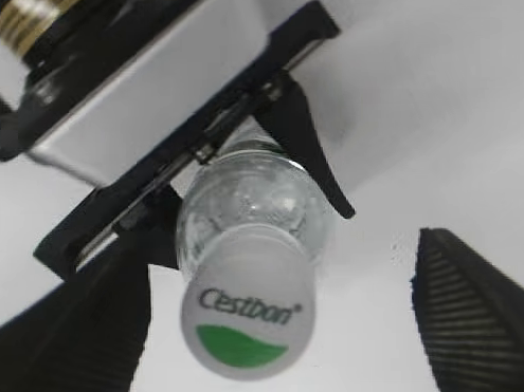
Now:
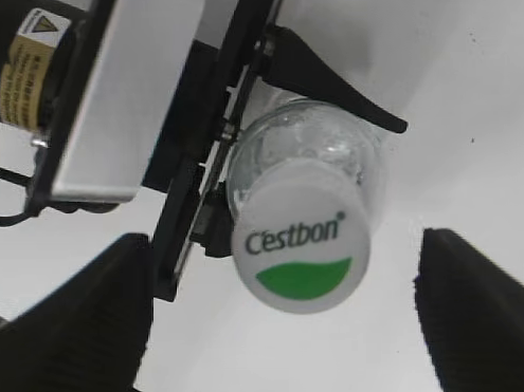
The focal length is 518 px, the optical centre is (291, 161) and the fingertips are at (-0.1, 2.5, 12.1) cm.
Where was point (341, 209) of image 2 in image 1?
[300, 302]
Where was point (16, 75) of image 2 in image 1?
out of view
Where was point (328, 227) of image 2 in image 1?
[281, 313]
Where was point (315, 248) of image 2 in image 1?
[262, 325]
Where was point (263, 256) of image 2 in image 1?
[211, 312]
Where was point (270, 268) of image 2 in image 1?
[212, 326]
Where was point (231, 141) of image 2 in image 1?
[203, 161]
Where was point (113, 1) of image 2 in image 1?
[188, 7]
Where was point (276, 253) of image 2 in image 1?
[225, 315]
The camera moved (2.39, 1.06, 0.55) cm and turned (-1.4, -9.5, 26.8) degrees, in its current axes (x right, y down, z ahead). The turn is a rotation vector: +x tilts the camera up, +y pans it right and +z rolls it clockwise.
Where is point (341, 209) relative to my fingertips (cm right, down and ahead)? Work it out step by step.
Same point in image 1: (300, 302)
Lens distortion: small
Corrected for the turn = (300, 302) rotated by (1.4, 9.5, -26.8) degrees = (445, 253)
Shift in x = 445 - 341 = 104 px
Pixels from centre = 445 - 291 = 154 px
Depth = (focal length * move right - pixels from centre * move ahead) / shift = (518 * 2.39 - 154 * 0.55) / 104 = (1238.02 - 84.7) / 104 = 1153.32 / 104 = 11.1 cm
Right of the camera = (x - centre x) * depth / focal length = (341 - 291) * 11.1 / 518 = 1.1 cm
Down from the camera = (y - centre y) * depth / focal length = (209 - 161) * 11.1 / 518 = 1.0 cm
Offset = (right, down, depth) - fingertips = (1.1, 1.0, 11.1) - (-0.1, 2.5, 12.1) = (1.2, -1.5, -1.0) cm
Between the fingers? maybe
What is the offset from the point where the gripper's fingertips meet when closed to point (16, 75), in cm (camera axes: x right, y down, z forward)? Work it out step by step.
Same point in image 1: out of view, so can't triangulate
Depth ≈ 19.3 cm
Right of the camera = (x - centre x) * depth / focal length = (16 - 291) * 19.3 / 518 = -10.2 cm
Down from the camera = (y - centre y) * depth / focal length = (75 - 161) * 19.3 / 518 = -3.2 cm
Offset = (right, down, depth) - fingertips = (-10.2, -3.2, 19.3) - (-0.1, 2.5, 12.1) = (-10.1, -5.7, 7.2) cm
Between the fingers? no
